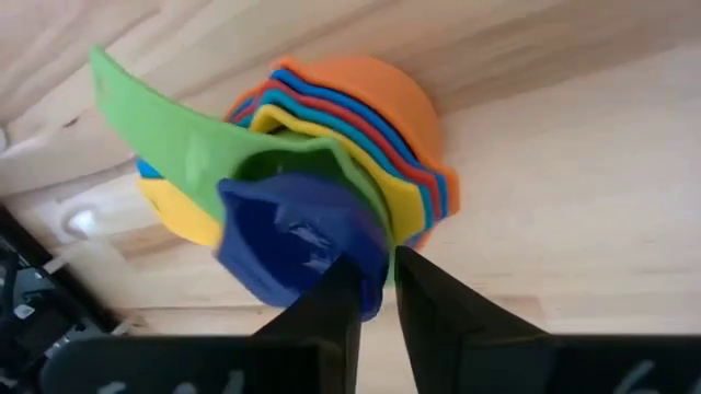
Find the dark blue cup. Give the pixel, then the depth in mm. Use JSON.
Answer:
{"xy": [294, 241], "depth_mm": 113}

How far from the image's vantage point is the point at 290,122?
10.6 cm

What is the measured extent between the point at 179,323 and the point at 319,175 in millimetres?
347

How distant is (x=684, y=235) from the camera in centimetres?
14.7

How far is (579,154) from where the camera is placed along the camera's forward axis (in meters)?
0.144

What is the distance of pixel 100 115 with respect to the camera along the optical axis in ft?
0.770

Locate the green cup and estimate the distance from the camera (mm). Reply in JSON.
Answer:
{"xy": [198, 148], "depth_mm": 117}

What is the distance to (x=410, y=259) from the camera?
0.307 feet

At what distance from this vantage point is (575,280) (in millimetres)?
177

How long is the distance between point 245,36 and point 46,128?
205mm

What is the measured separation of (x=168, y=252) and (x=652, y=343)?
326 mm

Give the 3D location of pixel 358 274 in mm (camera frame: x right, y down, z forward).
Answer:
(3, 18, 85)

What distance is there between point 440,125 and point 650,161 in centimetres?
8.1

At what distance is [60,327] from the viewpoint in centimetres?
39.7

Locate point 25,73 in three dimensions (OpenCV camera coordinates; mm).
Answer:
(-219, -84, 238)

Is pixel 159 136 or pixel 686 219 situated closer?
pixel 159 136

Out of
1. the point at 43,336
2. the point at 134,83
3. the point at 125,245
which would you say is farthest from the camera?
the point at 43,336

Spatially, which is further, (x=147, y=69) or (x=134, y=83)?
(x=147, y=69)

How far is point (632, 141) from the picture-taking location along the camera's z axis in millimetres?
135
